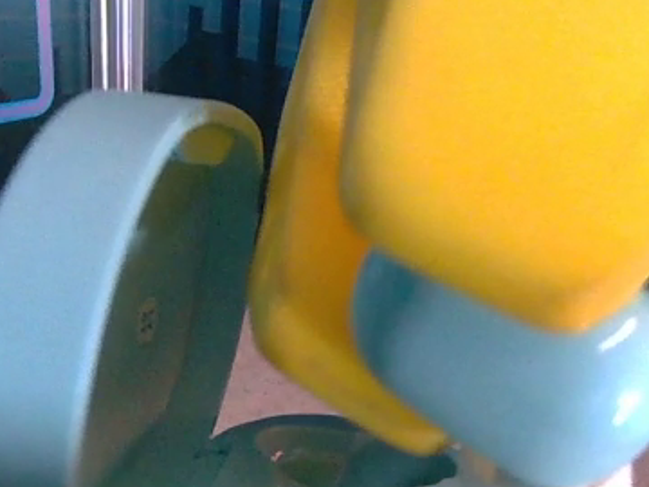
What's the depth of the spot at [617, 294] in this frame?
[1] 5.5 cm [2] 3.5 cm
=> 2
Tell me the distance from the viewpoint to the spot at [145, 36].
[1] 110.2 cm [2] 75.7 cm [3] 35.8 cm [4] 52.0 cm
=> 2
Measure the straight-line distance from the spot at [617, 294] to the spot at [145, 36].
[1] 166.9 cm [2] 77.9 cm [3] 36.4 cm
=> 2
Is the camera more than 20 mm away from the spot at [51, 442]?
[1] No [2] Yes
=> 2
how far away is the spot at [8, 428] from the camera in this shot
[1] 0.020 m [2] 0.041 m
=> 2
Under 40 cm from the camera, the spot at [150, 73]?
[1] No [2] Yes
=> 1
